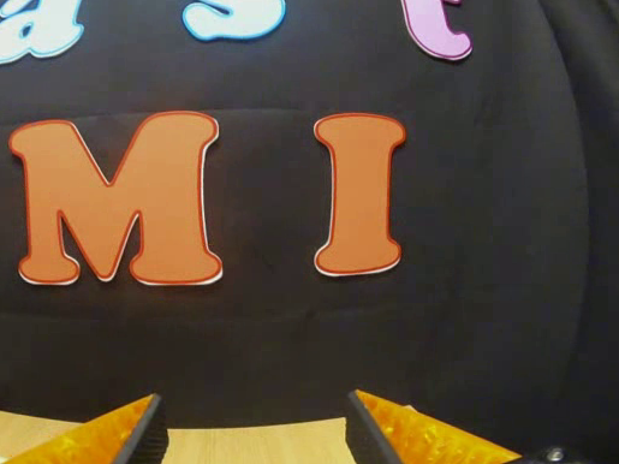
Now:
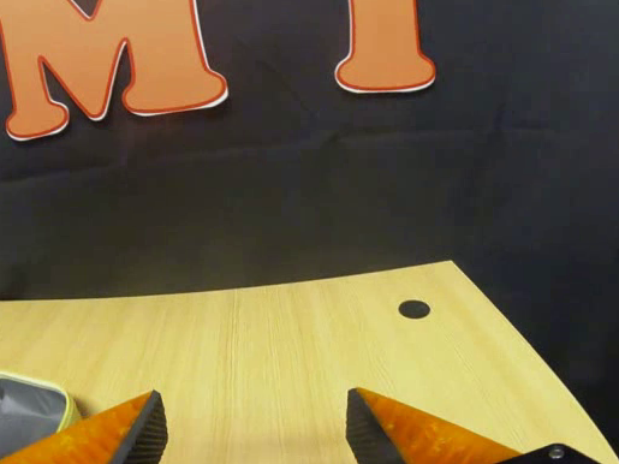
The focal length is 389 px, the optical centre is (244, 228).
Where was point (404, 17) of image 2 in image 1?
[378, 205]
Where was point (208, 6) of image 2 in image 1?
[213, 189]
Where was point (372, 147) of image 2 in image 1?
[341, 317]
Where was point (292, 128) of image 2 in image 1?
[274, 300]
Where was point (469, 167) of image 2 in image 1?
[427, 328]
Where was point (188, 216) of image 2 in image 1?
[174, 369]
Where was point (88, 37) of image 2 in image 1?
[105, 202]
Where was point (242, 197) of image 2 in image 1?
[224, 356]
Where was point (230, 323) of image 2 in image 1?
[206, 462]
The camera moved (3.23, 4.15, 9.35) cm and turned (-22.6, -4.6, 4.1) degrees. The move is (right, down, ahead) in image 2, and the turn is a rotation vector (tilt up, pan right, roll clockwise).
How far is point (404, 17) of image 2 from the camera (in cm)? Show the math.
In image 1: (378, 205)
Lens distortion: too large to triangulate
Depth: about 43.4 cm
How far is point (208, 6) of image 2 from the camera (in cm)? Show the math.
In image 1: (213, 189)
Lens distortion: too large to triangulate
Depth: about 43.2 cm
